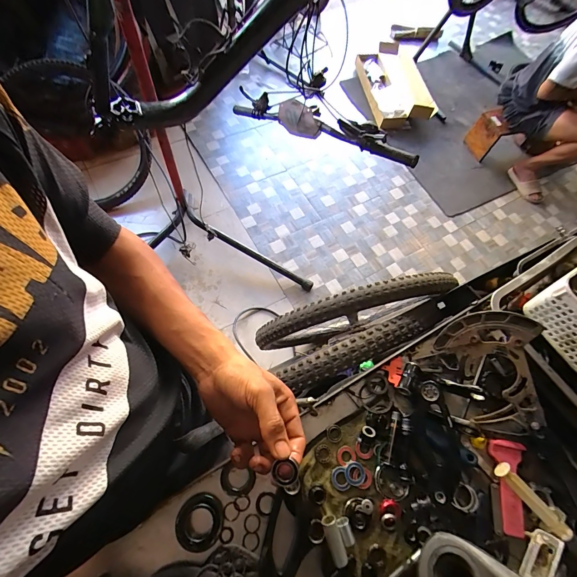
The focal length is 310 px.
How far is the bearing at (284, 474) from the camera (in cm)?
28.8
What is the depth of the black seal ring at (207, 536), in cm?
40.9
